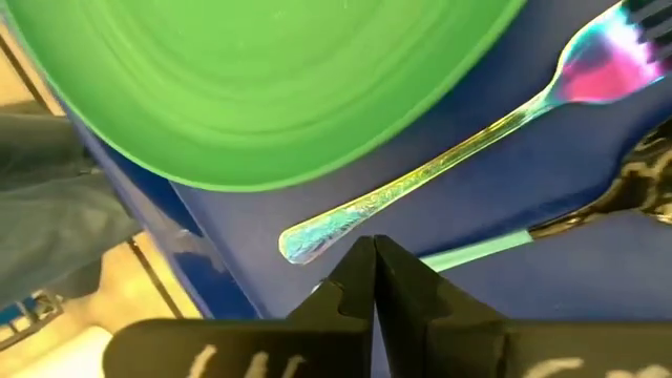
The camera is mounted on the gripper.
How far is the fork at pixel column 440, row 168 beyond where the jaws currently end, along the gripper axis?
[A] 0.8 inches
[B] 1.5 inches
B

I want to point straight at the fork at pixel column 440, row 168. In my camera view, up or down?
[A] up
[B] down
A

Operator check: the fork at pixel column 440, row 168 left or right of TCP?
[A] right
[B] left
A

